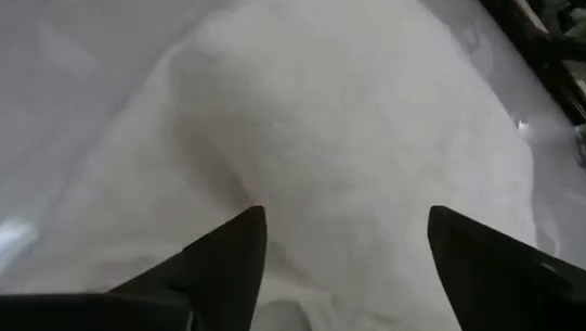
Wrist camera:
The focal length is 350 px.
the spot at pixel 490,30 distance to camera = 19 in
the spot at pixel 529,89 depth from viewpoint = 19 in
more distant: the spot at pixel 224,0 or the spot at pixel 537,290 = The spot at pixel 224,0
